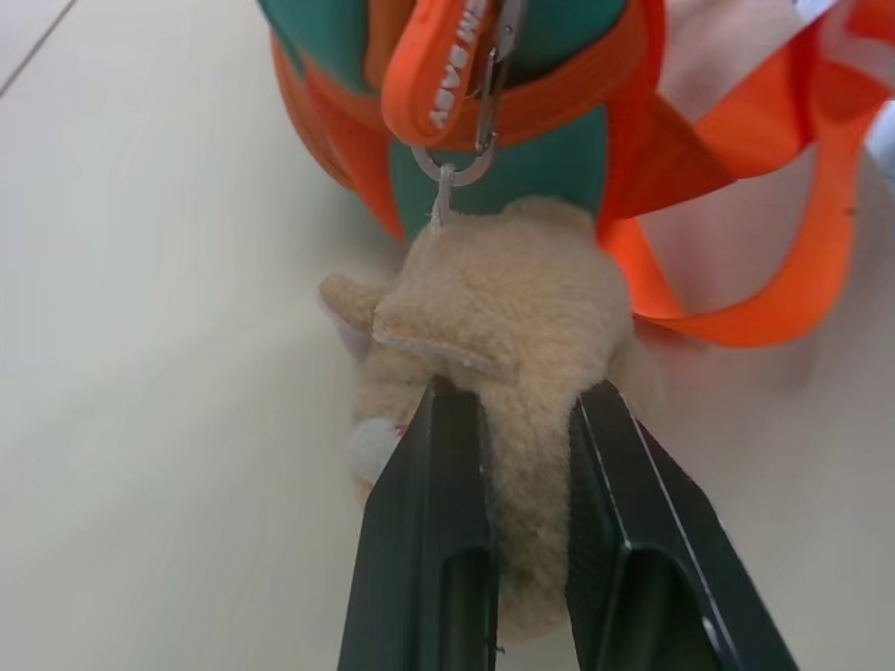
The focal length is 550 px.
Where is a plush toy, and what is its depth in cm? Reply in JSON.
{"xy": [504, 320], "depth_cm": 8.3}
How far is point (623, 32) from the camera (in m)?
0.093
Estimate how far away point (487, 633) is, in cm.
6.1
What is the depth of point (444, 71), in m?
0.068
